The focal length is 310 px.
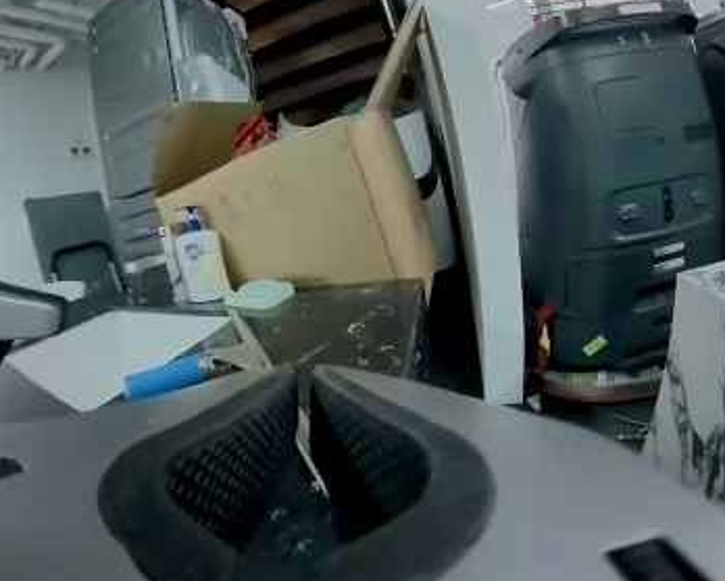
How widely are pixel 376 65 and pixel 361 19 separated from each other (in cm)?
35.7

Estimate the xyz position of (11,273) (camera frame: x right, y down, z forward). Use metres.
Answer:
(-2.411, 0.047, 1.409)

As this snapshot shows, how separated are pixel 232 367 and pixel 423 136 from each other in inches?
56.72

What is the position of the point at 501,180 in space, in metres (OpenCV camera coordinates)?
(0.316, -0.231, 0.660)

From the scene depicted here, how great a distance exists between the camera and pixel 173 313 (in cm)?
58.1

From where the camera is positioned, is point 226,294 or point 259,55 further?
point 259,55

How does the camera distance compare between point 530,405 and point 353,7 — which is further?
point 353,7

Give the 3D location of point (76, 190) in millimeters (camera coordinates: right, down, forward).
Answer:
(-2368, -719, 1860)

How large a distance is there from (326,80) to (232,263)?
2.022 metres

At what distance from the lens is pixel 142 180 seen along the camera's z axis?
3.021 feet

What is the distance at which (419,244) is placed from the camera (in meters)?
0.638

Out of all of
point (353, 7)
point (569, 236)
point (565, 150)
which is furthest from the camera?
point (353, 7)

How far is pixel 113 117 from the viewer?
2.798 feet

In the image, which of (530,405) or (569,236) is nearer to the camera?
(569,236)

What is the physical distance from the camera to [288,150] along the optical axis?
1.557ft

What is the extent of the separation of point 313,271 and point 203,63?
3.201ft

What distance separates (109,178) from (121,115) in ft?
0.890

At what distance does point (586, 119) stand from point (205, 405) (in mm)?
936

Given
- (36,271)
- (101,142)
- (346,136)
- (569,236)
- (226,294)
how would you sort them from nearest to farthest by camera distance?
1. (346,136)
2. (226,294)
3. (569,236)
4. (101,142)
5. (36,271)

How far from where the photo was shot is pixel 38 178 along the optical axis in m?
1.523

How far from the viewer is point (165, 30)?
2.297 ft

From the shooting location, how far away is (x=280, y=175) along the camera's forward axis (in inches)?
19.76

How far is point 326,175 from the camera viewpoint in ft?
1.596
